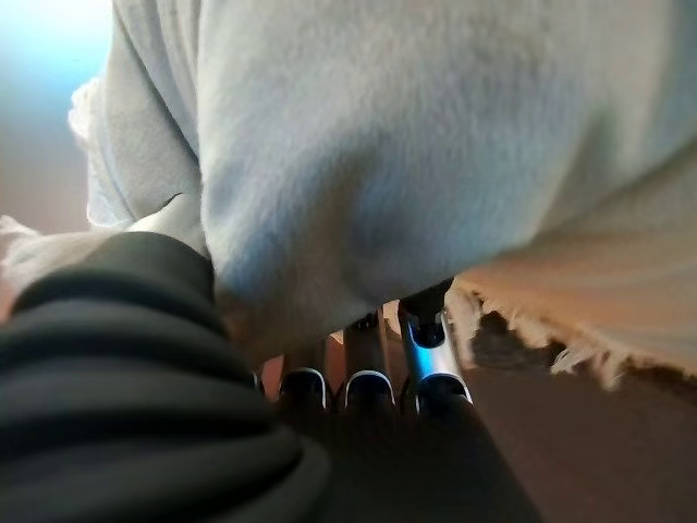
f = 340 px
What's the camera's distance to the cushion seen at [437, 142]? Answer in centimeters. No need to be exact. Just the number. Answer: 6
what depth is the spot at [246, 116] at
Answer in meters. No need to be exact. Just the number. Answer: 0.06
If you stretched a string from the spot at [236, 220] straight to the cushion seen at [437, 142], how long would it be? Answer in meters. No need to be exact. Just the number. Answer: 0.04
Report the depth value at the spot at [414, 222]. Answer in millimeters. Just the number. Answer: 64
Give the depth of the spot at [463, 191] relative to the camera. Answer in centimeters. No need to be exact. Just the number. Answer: 6
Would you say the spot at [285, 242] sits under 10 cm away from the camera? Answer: Yes
